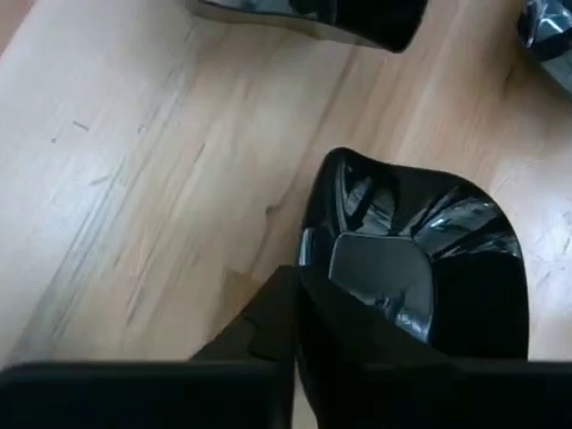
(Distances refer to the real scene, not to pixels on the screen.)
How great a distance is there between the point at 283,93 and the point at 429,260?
0.077m

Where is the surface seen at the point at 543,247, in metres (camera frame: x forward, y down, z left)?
(0.174, 0.014, -0.112)

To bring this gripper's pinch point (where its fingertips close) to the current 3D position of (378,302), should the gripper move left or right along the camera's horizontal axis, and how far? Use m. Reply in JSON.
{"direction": "right", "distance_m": 0.025}

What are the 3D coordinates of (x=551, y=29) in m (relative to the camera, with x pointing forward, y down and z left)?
(0.153, -0.071, -0.101)

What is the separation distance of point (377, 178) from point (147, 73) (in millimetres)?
84

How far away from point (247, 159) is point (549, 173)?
137 millimetres

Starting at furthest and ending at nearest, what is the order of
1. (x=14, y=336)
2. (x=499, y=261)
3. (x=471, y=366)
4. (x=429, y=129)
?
(x=429, y=129)
(x=499, y=261)
(x=14, y=336)
(x=471, y=366)

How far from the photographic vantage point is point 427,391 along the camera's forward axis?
4.0 centimetres

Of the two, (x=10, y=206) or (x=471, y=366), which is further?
(x=10, y=206)

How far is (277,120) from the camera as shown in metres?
0.140

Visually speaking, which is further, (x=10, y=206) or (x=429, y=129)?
(x=429, y=129)

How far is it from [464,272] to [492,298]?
13mm

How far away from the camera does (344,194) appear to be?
0.122m

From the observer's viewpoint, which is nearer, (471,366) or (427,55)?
(471,366)

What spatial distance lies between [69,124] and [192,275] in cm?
6.3

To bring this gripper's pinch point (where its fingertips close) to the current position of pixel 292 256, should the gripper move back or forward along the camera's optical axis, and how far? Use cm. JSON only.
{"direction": "forward", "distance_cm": 2.9}

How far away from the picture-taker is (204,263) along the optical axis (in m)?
0.130

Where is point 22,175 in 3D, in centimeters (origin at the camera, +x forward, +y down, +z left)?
(11.4, -1.2, 8.2)

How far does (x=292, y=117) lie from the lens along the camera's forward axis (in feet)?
0.467

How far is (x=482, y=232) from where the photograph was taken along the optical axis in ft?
0.437

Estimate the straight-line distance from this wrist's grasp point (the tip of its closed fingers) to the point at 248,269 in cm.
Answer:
2.9

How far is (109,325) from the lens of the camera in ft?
0.392

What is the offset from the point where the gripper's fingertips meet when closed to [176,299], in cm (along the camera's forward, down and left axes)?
(1.6, 0.8, 4.0)

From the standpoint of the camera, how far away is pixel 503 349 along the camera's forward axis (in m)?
0.131

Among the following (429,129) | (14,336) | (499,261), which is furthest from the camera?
(429,129)

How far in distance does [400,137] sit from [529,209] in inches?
2.70

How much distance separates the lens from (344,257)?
0.397 ft
